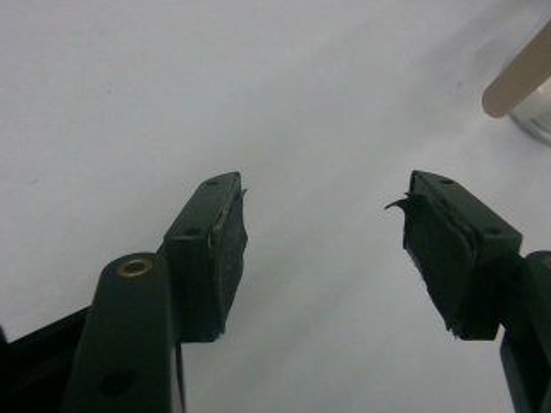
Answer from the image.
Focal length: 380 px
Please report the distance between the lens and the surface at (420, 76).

From where the picture was taken, the surface at (420, 76) is about 225 millimetres away.

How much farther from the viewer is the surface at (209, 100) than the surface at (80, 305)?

The front-to-back separation from the surface at (80, 305) back to the surface at (209, 100) is 44 millimetres.

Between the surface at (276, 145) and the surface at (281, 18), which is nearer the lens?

Weighing the surface at (281, 18) against the surface at (276, 145) for camera distance, the nearer is the surface at (276, 145).

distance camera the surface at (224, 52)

The distance between the lens and the surface at (224, 52) is 221 millimetres.

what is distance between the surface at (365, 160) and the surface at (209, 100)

Straight-line distance, the surface at (365, 160) to the surface at (209, 100): 92 millimetres.

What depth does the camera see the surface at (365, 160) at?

In camera coordinates, the surface at (365, 160) has a depth of 200 millimetres.

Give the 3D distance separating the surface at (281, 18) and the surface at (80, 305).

The real-world distance between the surface at (281, 18) and the surface at (80, 305) is approximately 195 millimetres.

